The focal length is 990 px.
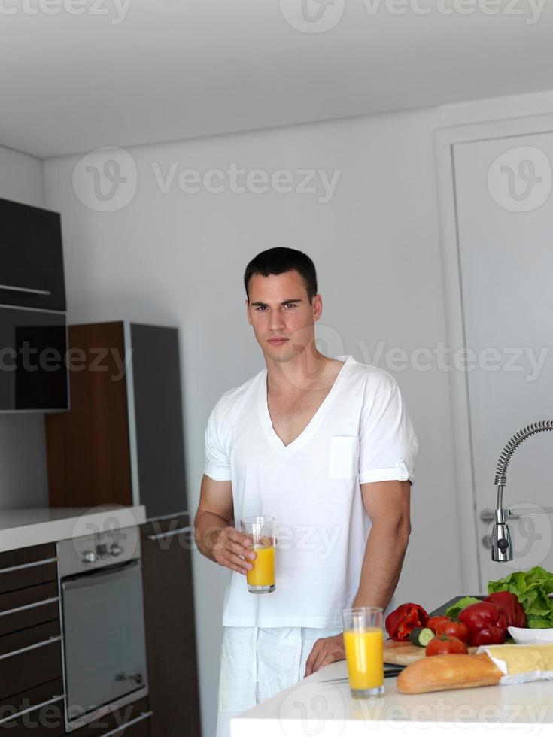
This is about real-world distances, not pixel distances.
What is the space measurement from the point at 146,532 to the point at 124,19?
6.31 feet

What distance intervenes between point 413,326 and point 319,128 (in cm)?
90

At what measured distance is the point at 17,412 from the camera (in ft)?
11.9

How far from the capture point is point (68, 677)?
3.38 m

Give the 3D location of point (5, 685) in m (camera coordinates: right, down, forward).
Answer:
(-0.84, 0.98, 3.08)

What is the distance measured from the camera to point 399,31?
10.1 ft

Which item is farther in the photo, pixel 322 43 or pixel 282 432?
pixel 322 43

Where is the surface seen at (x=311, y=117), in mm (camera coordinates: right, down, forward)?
(142, -1004, 3967)

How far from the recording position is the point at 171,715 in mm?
3924

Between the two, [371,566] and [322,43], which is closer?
[371,566]

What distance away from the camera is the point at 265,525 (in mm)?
1986

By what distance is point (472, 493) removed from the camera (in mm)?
3840

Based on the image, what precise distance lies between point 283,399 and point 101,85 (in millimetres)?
1613

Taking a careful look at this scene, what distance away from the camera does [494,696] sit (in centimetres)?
143

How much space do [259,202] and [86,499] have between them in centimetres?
141

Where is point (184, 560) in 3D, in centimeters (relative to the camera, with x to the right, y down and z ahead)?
(-38, 80, 412)

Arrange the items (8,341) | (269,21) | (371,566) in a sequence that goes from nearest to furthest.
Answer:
(371,566) → (269,21) → (8,341)

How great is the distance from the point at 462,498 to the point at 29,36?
227 cm

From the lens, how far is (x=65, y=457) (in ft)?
13.1

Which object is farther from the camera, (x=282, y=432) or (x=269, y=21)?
(x=269, y=21)

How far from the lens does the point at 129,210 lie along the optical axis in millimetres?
4348

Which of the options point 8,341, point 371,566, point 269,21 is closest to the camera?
point 371,566

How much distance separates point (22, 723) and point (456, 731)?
2.17 meters
